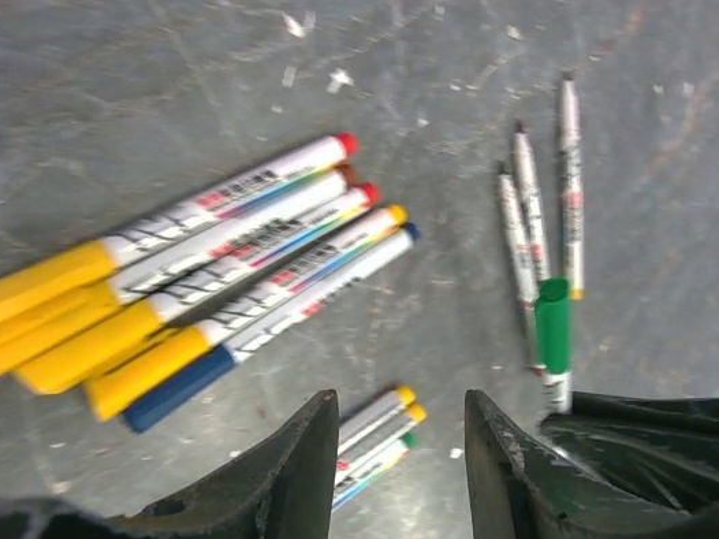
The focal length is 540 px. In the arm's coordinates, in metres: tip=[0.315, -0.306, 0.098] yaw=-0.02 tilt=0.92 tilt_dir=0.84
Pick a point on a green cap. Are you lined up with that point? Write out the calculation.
Green cap: at (552, 304)
Spot straight below the gripper: (271, 344)
Error right in the picture ≈ 0.064 m
Error up in the picture ≈ 0.018 m
Picture right, in the arm's axes = (cos(yaw), sin(yaw)) = (cos(-0.02), sin(-0.02)) = (1.000, -0.020)
Picture up, in the arm's axes = (-sin(yaw), cos(yaw)) = (0.020, 1.000)
Move = error right · picture right + error up · picture up = 0.064 · (1.000, -0.020) + 0.018 · (0.020, 1.000) = (0.064, 0.017) m
New position = tip + move = (0.315, -0.306) + (0.064, 0.017) = (0.379, -0.289) m
Distance to move = √(0.064² + 0.017²) = 0.066 m
Lined up (within 0.02 m)? 0.066 ≥ 0.02, so no
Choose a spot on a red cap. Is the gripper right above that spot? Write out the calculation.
Red cap: at (346, 137)
Spot straight below the gripper: (271, 344)
Error right in the picture ≈ 0.036 m
Error up in the picture ≈ 0.078 m
Picture right, in the arm's axes = (cos(yaw), sin(yaw)) = (cos(-0.02), sin(-0.02)) = (1.000, -0.020)
Picture up, in the arm's axes = (-sin(yaw), cos(yaw)) = (0.020, 1.000)
Move = error right · picture right + error up · picture up = 0.036 · (1.000, -0.020) + 0.078 · (0.020, 1.000) = (0.038, 0.077) m
New position = tip + move = (0.315, -0.306) + (0.038, 0.077) = (0.353, -0.229) m
Distance to move = √(0.038² + 0.077²) = 0.086 m
Lined up (within 0.02 m)? 0.086 ≥ 0.02, so no
